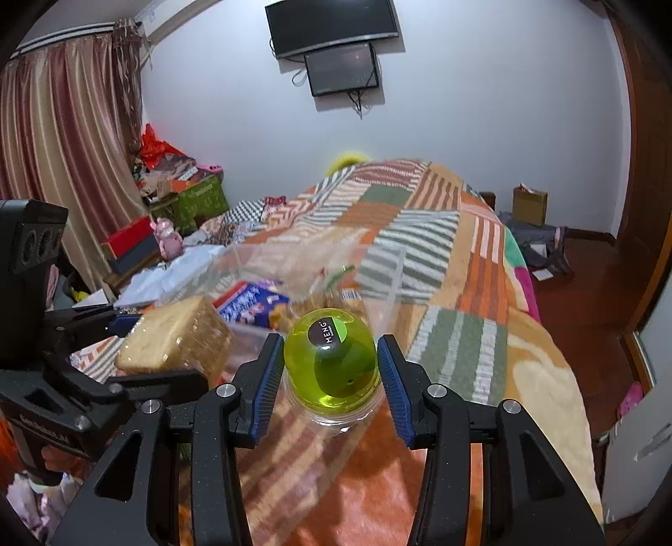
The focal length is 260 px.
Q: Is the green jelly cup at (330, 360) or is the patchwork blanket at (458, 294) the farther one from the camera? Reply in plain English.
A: The patchwork blanket is farther.
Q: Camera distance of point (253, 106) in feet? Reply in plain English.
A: 4.6 ft.
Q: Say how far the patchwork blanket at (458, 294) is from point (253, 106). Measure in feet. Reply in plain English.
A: It comes to 5.6 ft.
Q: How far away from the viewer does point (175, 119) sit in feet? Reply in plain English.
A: I'd estimate 5.0 ft.
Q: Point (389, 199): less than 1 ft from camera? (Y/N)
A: N.
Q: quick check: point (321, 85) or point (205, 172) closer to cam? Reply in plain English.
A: Point (321, 85) sits closer.
